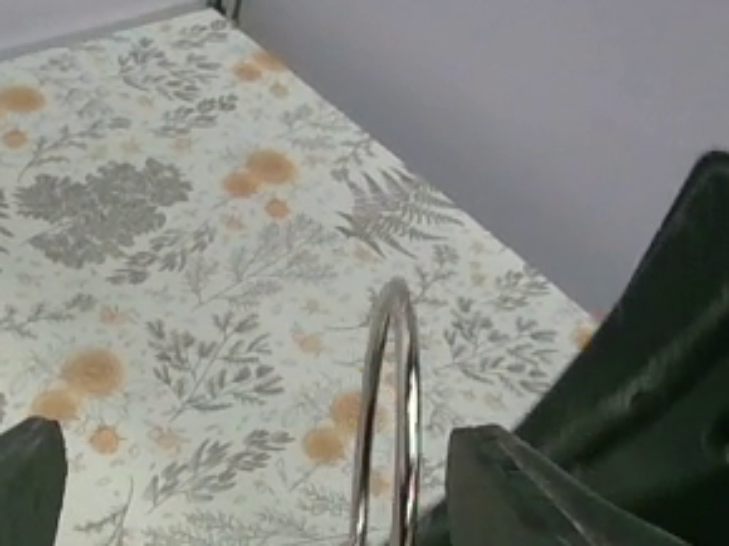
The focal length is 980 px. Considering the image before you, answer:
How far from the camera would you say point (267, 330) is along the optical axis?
2.318 feet

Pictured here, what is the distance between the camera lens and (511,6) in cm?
83.5

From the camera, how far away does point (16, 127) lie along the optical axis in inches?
31.10

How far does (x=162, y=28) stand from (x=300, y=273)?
342mm

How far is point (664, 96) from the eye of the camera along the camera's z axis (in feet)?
2.541

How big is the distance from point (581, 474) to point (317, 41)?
2.794 ft

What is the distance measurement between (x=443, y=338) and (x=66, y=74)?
41.1 centimetres

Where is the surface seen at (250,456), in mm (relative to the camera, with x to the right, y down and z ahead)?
(-74, 118, 622)

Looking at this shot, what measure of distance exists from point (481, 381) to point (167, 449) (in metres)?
0.245

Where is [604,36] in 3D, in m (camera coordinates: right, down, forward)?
(0.185, -0.183, 0.790)

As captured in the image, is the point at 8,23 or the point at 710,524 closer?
the point at 710,524

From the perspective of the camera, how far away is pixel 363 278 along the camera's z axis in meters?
0.774

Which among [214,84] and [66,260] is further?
[214,84]

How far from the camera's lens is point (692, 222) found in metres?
0.204

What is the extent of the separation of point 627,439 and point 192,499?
0.438 metres

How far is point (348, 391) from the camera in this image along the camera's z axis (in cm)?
68.6

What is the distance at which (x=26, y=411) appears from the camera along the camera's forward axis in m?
0.596

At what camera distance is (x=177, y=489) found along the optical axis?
589mm

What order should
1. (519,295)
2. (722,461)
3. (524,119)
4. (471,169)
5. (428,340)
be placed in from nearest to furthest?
(722,461) → (428,340) → (519,295) → (524,119) → (471,169)

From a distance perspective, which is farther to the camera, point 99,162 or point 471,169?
point 471,169

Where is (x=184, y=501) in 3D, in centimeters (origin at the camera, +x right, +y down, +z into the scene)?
(-11.0, 14.0, 58.4)

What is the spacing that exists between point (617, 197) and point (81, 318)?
1.463 feet

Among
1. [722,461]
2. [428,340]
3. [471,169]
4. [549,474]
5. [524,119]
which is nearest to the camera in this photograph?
[549,474]
